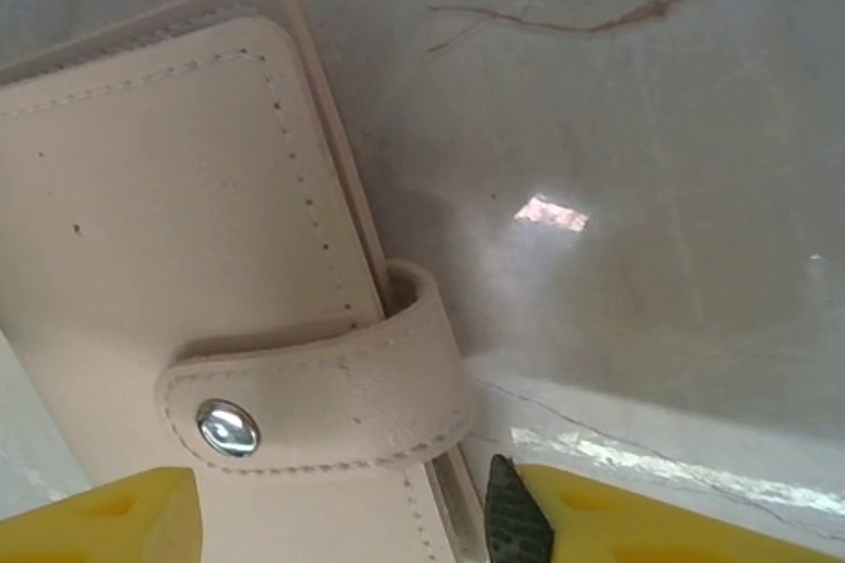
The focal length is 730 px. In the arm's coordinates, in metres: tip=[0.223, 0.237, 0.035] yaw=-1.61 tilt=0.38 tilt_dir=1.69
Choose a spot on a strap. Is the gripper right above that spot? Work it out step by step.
Strap: pixel (325, 386)
Where the gripper would land: (361, 470)
Gap right in the image ~ -0.005 m
Gap up in the image ~ 0.013 m
Image right, in the arm's axes = (cos(yaw), sin(yaw)) = (cos(-1.61), sin(-1.61)) = (-0.039, -0.999)
Image up, in the arm's axes = (-sin(yaw), cos(yaw)) = (0.999, -0.039)
Move = gap right * image right + gap up * image up = -0.005 * (-0.039, -0.999) + 0.013 * (0.999, -0.039) = (0.013, 0.004) m
New position = tip + move = (0.223, 0.237) + (0.013, 0.004) = (0.236, 0.241) m
Distance to move = sqrt(0.013**2 + 0.004**2) = 0.014 m
Lined up (within 0.02 m)? 0.014 < 0.02, so yes
